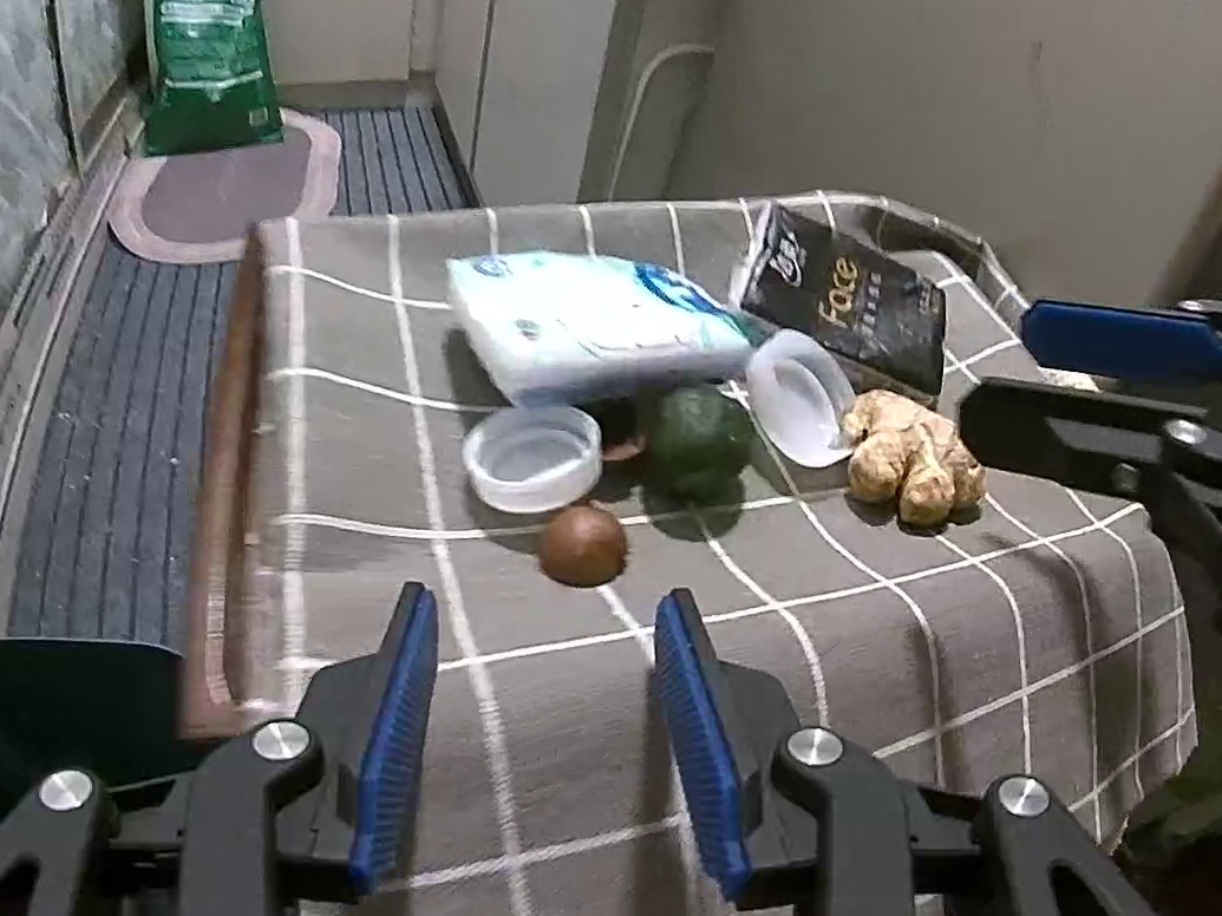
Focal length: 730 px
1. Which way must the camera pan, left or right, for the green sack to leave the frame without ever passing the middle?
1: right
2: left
1: right
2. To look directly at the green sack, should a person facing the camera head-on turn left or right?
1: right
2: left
1: right
